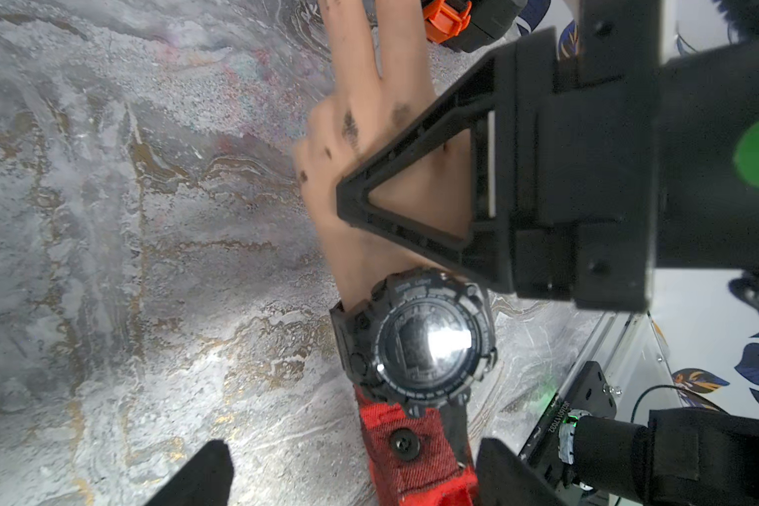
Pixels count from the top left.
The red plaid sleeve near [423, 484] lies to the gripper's right.
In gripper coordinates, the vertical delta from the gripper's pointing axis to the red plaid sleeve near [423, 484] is 53mm down.
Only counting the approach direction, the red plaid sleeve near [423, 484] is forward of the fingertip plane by 27mm.
